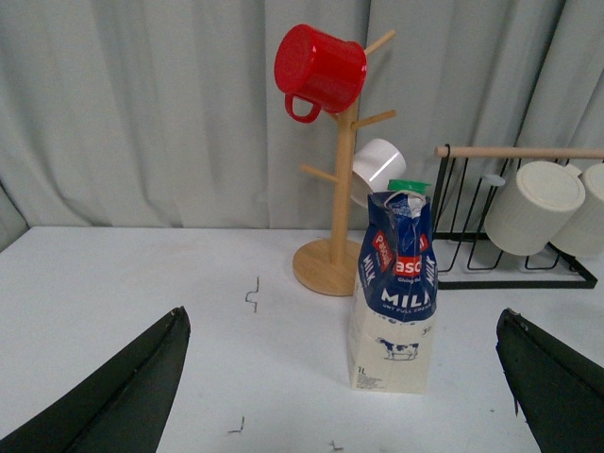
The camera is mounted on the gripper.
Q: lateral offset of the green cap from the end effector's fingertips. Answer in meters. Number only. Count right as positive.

0.070

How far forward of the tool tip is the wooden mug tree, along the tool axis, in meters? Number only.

0.365

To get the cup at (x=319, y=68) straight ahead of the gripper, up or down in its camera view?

up

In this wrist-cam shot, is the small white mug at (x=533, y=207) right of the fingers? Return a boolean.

True

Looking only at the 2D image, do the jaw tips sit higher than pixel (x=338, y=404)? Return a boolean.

True

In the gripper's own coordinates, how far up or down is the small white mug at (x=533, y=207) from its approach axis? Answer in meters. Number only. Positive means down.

0.116

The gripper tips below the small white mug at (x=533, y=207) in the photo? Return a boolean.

True

